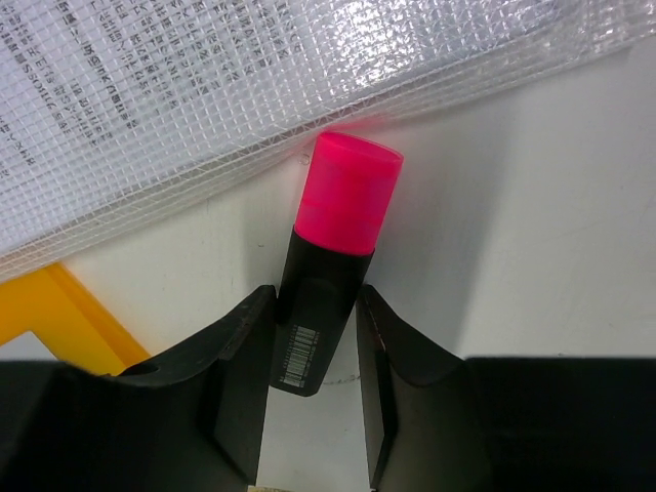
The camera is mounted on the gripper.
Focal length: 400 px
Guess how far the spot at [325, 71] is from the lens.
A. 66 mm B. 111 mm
B.
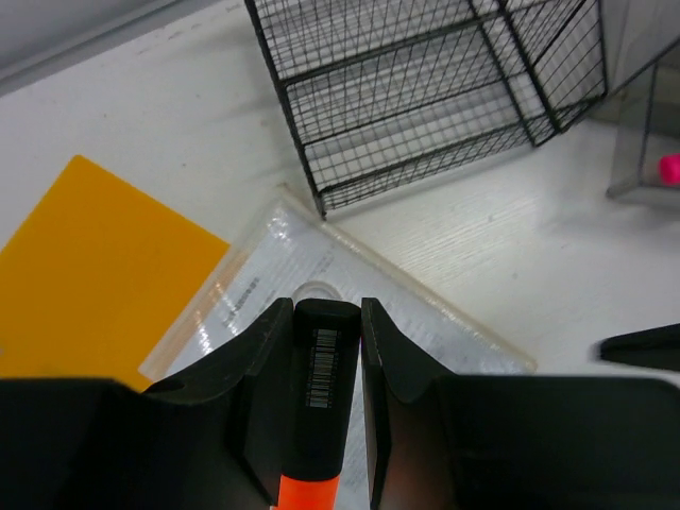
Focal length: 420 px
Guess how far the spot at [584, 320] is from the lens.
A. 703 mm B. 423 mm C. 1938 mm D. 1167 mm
B.
